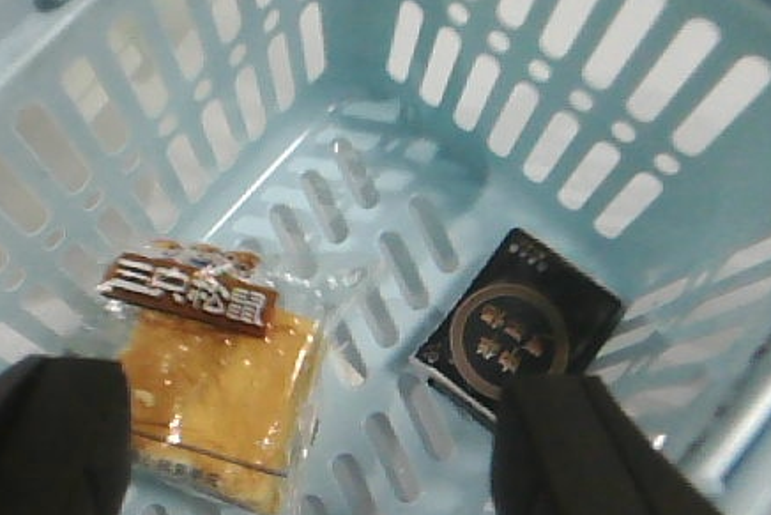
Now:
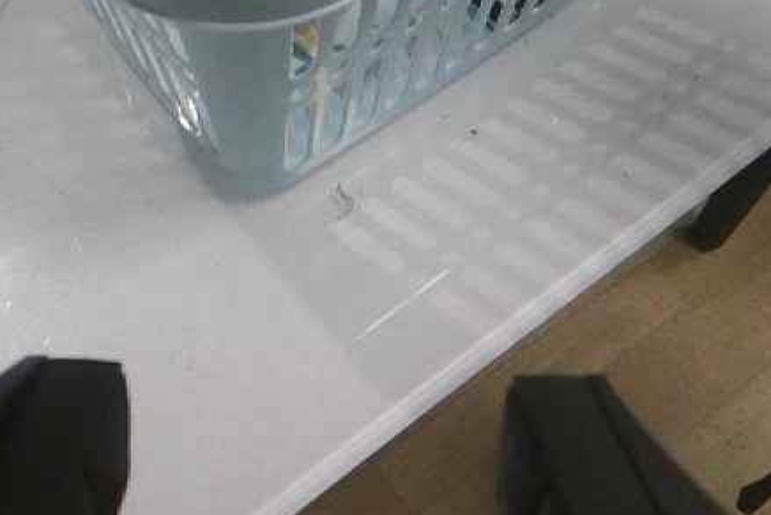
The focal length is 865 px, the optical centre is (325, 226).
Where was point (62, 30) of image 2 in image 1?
out of view
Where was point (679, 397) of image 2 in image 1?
hidden
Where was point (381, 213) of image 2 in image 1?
out of view
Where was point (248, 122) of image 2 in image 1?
out of view
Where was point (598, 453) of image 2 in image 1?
on the gripper
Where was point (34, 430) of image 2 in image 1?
on the gripper
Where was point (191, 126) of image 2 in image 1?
out of view
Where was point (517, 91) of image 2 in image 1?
hidden
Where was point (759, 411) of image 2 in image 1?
hidden
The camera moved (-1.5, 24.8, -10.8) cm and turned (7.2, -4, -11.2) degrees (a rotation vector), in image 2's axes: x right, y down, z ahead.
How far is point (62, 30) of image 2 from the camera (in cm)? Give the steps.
In image 1: out of view, so can't triangulate
Estimated depth ≈ 46.2 cm
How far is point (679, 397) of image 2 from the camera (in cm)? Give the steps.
In image 1: hidden, so can't triangulate
Estimated depth ≈ 119.7 cm
